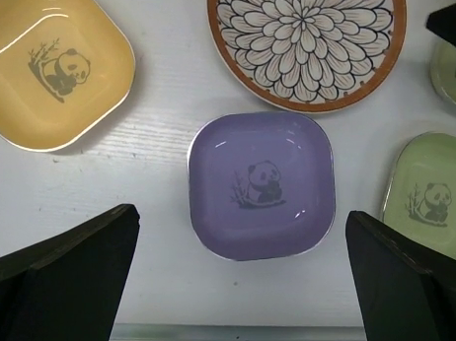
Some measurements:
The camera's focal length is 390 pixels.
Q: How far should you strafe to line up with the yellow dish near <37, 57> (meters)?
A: 0.208 m to the left.
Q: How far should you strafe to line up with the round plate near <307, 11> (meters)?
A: 0.059 m to the right.
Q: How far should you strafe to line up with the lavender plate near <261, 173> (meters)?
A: 0.010 m to the right.
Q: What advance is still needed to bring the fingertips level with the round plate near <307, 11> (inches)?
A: Roughly 12.4 in.
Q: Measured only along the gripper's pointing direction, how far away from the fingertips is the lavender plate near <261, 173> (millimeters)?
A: Roughly 175 mm.
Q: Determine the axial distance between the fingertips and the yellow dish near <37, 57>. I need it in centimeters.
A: Roughly 23.8 cm.
